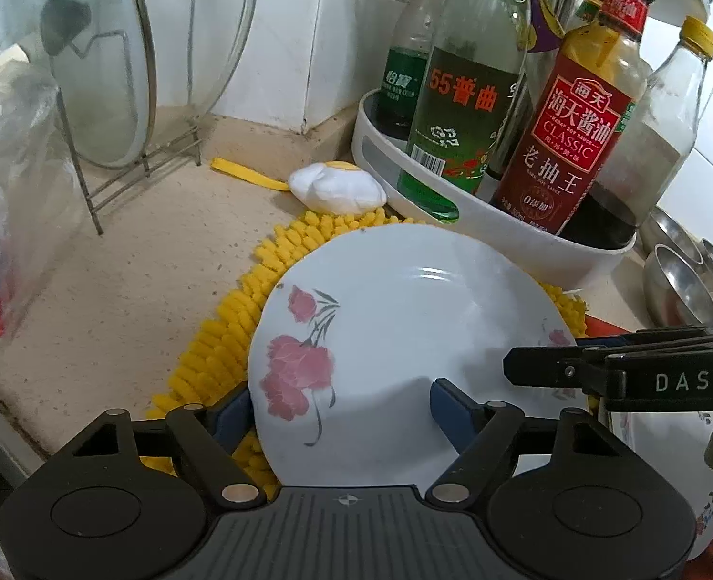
[request] What distance separates the countertop at pixel 125,287 from the camera (centimeters)?
[reply] 19.6 cm
[request] Could you figure out which of point 234,116 and point 298,265 is farther away?
[reply] Point 234,116
[request] distance from point 298,265 to the countertop at pixel 125,287 (centimeters)?
[reply] 12.5 cm
[request] Find the distance between point 566,427 and the camera. Measure in centimeters.
[reply] 7.7 cm
[request] Farther one, point 177,78 or point 330,68?
[reply] Point 330,68
[request] Depth comparison between point 330,76 and point 222,78: which is farther?
[reply] Point 330,76
